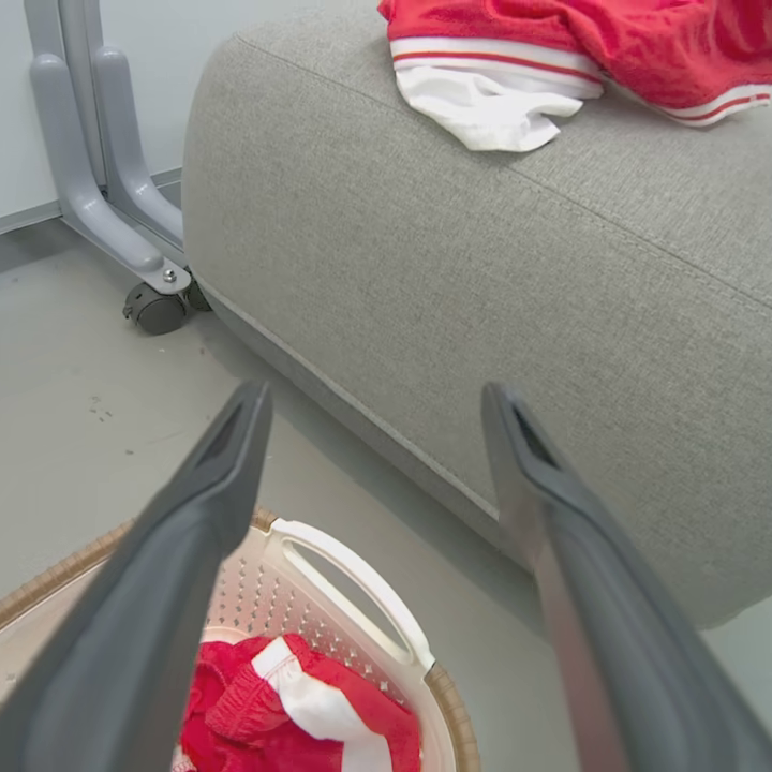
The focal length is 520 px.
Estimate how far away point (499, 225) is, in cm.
29.3
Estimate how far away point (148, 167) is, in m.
0.668
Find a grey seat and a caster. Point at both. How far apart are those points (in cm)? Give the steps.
Grey seat: pixel (658, 271), depth ≈ 26.3 cm
Caster: pixel (153, 309), depth ≈ 56.7 cm
Offset in the image plane ≈ 37.6 cm
Depth offset = 56.7 − 26.3 = 30.4 cm
Distance = √(offset in the image plane² + depth offset²) = √(37.6² + 30.4²) = 48.4 cm
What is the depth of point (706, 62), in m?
0.294
